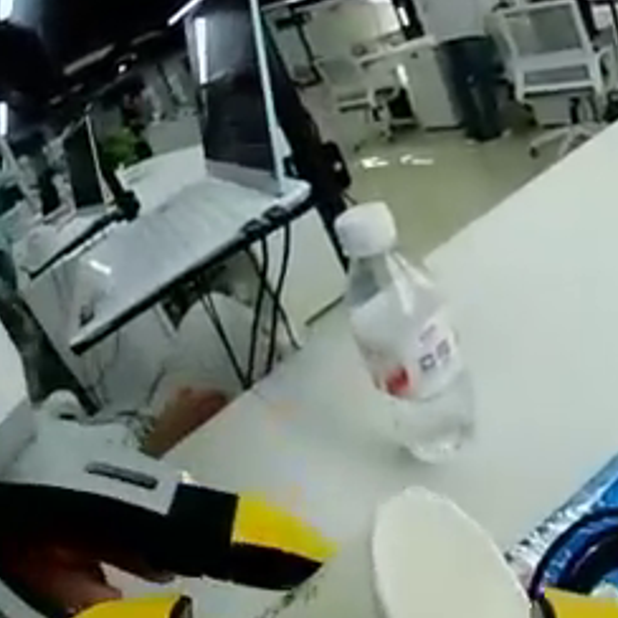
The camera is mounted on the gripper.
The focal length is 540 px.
> Looking at the bottle, how wide is it? Answer in centimeters.
5.3 cm
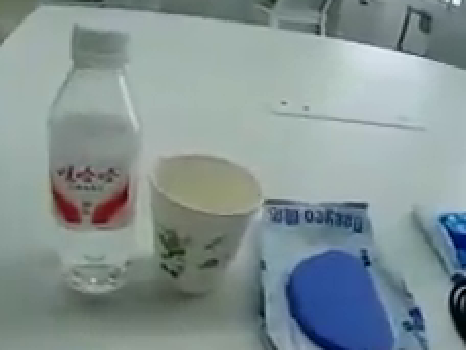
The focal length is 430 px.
> Looking at the paper cup, how wide is it? Answer in centimeters.
6.1 cm
